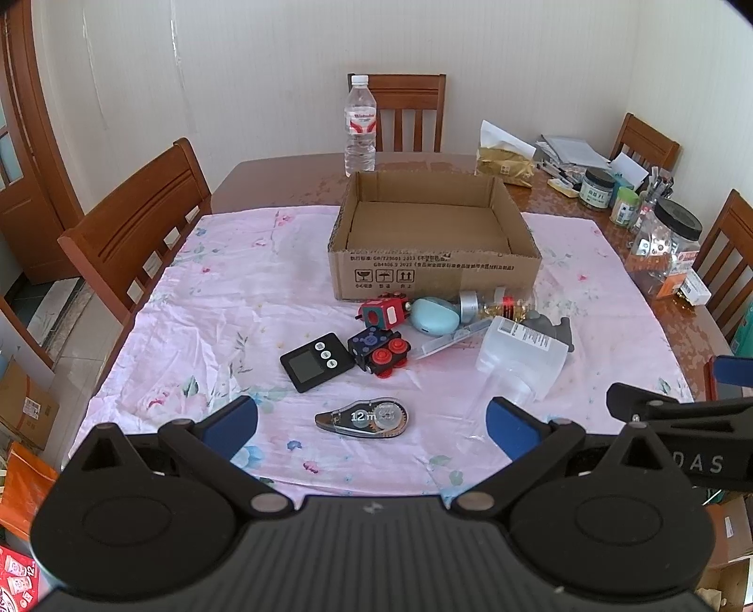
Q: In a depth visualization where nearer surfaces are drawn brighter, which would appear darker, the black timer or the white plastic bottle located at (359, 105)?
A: the white plastic bottle
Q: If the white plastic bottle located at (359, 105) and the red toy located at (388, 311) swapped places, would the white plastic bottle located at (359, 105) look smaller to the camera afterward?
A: no
